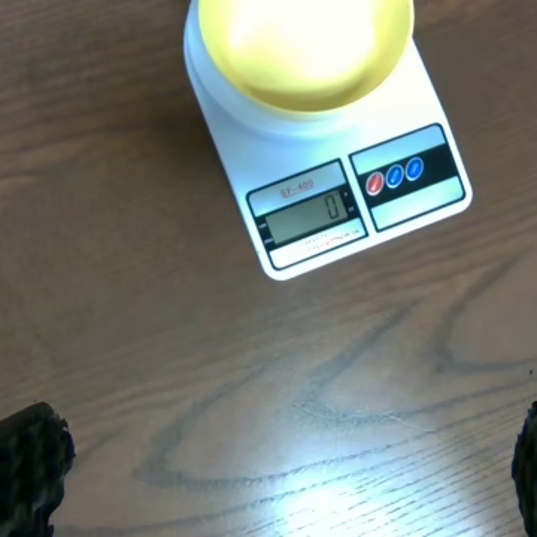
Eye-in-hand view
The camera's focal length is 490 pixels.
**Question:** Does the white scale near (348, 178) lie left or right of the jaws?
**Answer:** Right.

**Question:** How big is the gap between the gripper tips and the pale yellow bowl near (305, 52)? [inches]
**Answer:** Approx. 10.6 in.

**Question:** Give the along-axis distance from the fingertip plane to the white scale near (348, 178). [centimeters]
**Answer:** Approx. 24.5 cm.

